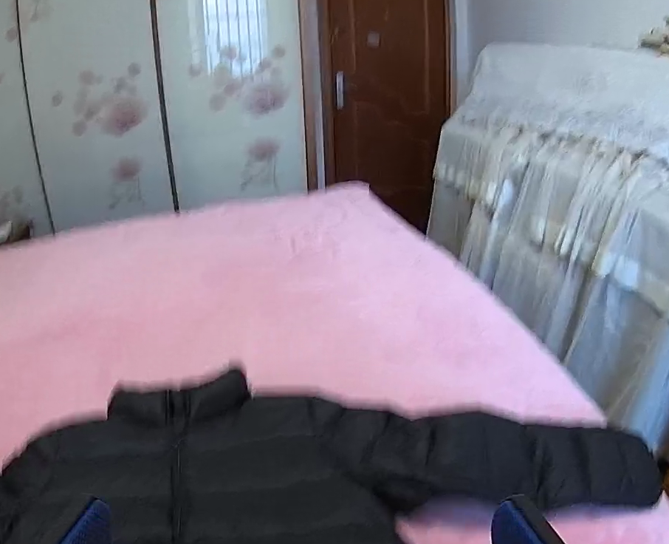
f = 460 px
What's nearer the camera in this picture, point column 9, row 344 or point column 469, row 247?
point column 9, row 344
How far is point column 570, row 293 from me, looking through this camera?
approximately 1296 mm
Point column 655, row 180 — depth?
approximately 1014 mm
What is the depth value of point column 194, row 519?
approximately 438 mm
What is the depth value of point column 170, row 462?
approximately 524 mm
From where this photo was taken, how far away is point column 273, row 247?
approximately 1271 mm
How far is it from point column 570, row 293 over to point column 170, row 462?
approximately 1240 mm
Please estimate how far point column 469, row 247 lies from point column 9, row 344.
approximately 1621 mm
